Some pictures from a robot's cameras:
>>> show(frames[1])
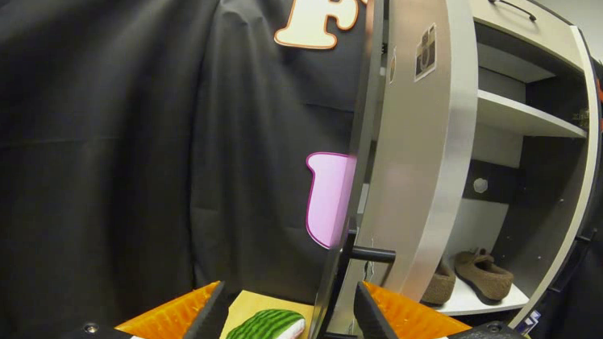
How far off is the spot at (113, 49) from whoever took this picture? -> 0.347 meters
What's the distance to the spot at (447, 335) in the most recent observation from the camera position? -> 0.071 meters
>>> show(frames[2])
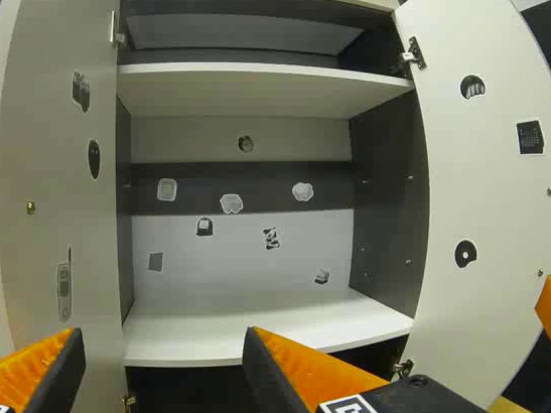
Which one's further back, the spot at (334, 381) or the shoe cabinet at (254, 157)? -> the shoe cabinet at (254, 157)
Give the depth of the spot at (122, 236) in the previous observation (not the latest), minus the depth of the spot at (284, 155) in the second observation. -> -0.266 meters
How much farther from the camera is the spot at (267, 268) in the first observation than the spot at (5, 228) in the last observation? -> 0.609 meters
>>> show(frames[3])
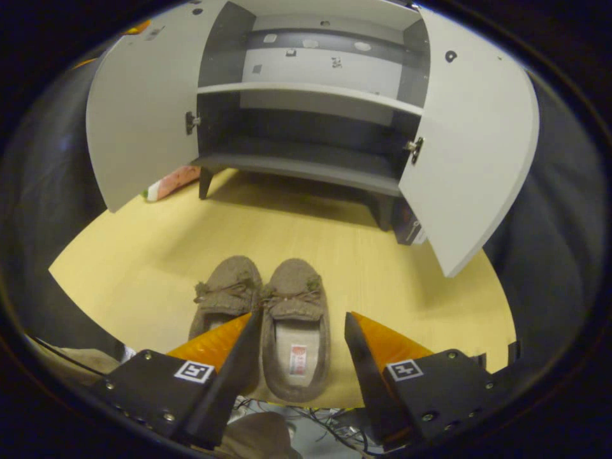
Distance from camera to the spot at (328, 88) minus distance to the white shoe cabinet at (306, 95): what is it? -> -0.254 meters
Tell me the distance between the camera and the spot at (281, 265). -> 0.271 meters
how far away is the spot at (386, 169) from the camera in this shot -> 0.473 meters
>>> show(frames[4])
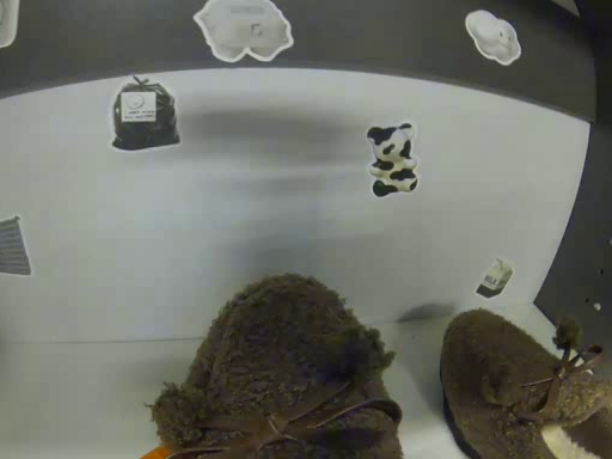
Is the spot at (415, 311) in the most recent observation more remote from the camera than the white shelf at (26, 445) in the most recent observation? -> yep
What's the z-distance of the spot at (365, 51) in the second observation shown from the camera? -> 0.585 meters
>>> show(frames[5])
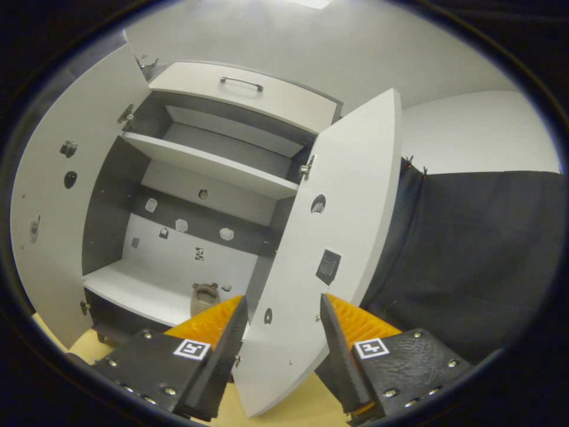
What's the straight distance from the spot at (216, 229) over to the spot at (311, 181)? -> 0.424 meters
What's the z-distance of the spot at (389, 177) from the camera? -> 0.165 meters
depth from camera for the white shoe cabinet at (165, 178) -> 0.588 meters
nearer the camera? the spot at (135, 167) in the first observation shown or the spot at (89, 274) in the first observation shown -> the spot at (89, 274) in the first observation shown
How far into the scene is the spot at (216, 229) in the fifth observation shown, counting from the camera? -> 0.639 meters
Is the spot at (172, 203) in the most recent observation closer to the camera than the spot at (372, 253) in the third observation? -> nope
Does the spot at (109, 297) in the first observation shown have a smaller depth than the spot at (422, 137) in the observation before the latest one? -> nope
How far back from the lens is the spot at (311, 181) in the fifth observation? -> 0.364 meters
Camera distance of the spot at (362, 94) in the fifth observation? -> 1.891 meters
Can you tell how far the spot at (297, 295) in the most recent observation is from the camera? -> 0.243 meters
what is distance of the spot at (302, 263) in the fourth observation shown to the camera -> 0.242 meters
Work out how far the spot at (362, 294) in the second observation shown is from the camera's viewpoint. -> 0.669 meters
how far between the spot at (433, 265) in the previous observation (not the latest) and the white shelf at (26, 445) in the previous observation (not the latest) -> 0.307 meters
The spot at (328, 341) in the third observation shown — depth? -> 0.185 meters
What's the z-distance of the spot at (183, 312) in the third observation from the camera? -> 0.243 meters
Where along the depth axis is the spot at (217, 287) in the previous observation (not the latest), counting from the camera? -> 0.234 meters
